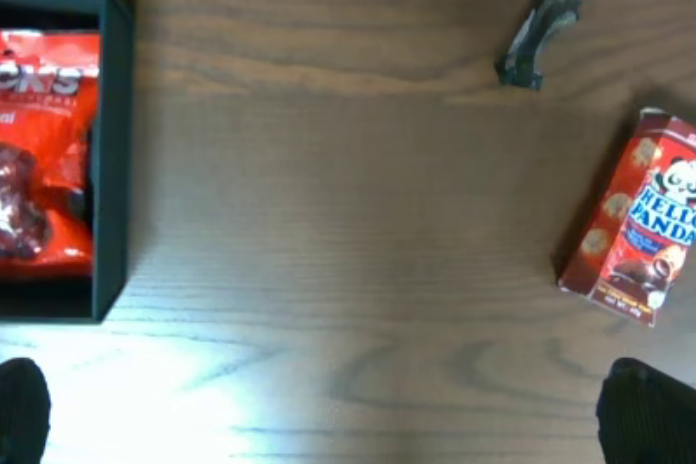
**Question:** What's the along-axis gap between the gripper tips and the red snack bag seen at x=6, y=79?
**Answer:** 24.7 cm.

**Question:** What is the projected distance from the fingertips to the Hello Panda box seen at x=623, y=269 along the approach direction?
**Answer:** 27.3 cm.

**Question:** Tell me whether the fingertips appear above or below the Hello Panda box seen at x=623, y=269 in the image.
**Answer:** Below.

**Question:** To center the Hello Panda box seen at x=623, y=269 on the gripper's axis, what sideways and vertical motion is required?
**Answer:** Right: 21.3 cm, down: 14.1 cm.

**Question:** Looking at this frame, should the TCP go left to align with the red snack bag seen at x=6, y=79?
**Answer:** Yep.

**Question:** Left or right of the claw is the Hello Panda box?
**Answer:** Right.

